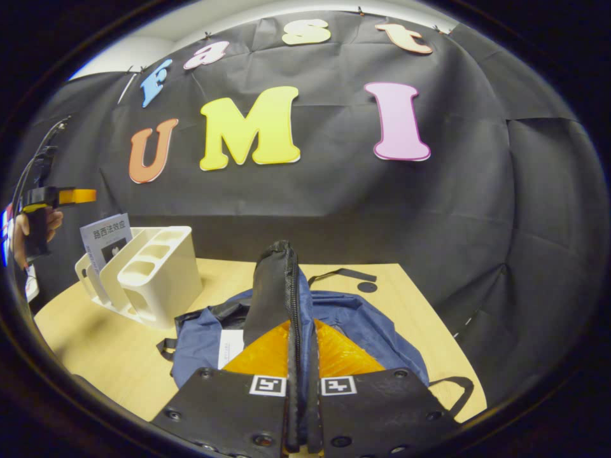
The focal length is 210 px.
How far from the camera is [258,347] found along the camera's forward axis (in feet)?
0.307

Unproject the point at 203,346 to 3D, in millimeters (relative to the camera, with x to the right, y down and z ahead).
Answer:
(-174, 221, 268)

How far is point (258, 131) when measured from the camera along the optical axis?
0.586 metres

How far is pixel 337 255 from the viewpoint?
0.652 metres

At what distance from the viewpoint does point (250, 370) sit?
0.231 feet

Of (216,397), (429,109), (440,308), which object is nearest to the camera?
(216,397)

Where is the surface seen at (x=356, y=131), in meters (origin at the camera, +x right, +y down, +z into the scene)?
(0.142, -0.313, 0.520)

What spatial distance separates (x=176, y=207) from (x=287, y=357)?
2.591ft

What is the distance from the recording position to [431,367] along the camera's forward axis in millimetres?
230

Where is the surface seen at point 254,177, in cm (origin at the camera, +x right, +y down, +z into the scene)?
(-15.5, -18.3, 61.8)

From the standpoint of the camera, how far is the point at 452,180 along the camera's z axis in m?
0.503

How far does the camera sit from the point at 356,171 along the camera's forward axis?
54.8cm

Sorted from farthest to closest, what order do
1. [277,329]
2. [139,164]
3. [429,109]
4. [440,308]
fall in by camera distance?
[139,164] > [440,308] > [429,109] > [277,329]

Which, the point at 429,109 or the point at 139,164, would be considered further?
the point at 139,164

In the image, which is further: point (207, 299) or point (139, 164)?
point (139, 164)

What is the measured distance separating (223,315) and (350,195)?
0.465 meters

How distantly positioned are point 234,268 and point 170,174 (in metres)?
0.495

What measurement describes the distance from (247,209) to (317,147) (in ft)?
0.983

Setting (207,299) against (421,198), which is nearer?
(207,299)

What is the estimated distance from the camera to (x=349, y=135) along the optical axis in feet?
1.732

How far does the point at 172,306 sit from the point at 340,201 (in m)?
0.524

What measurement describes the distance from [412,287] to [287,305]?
0.490 meters

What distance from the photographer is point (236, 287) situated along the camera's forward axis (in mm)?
528
